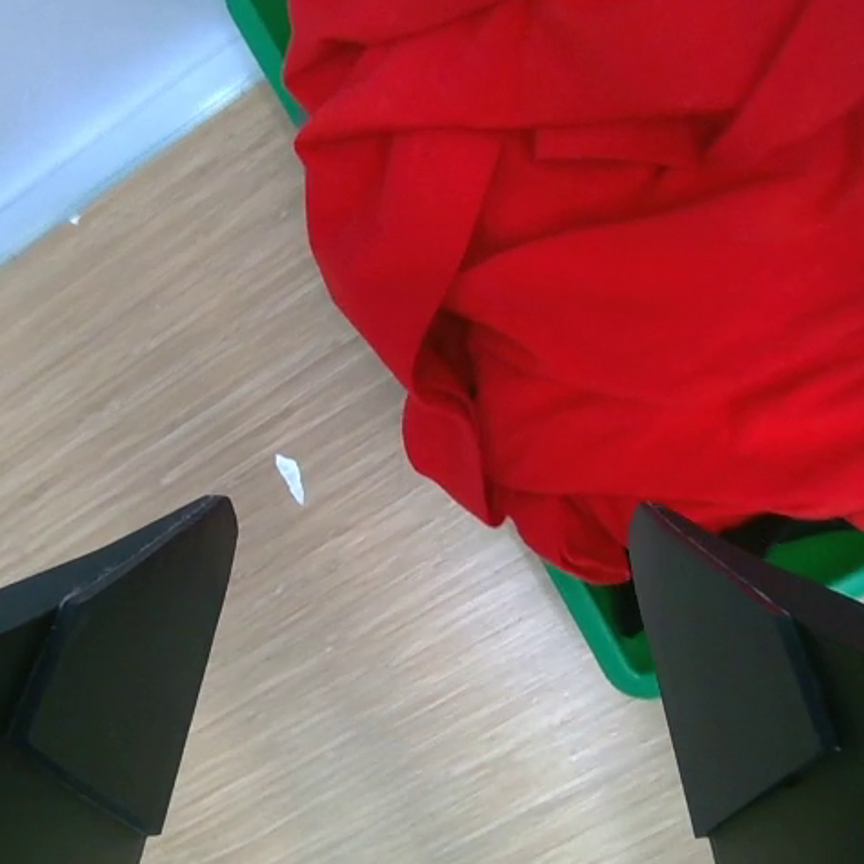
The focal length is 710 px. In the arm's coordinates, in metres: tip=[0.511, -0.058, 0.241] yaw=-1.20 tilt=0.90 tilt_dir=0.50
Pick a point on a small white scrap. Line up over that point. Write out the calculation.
Small white scrap: at (284, 464)
Spot straight below the gripper: (480, 481)
Offset right in the image: about -0.116 m
Offset up in the image: about 0.001 m
Image right, in the arm's axes = (cos(yaw), sin(yaw)) = (cos(-1.20), sin(-1.20)) = (0.362, -0.932)
Image up, in the arm's axes = (-sin(yaw), cos(yaw)) = (0.932, 0.362)
Move = offset right * image right + offset up * image up = -0.116 * (0.362, -0.932) + 0.001 * (0.932, 0.362) = (-0.041, 0.108) m
Target = tip + move = (0.511, -0.058) + (-0.041, 0.108) = (0.470, 0.050) m
Distance to move = sqrt((-0.041)^2 + 0.108^2) = 0.116 m
Lined up already (within 0.02 m)? 0.116 >= 0.02, so no
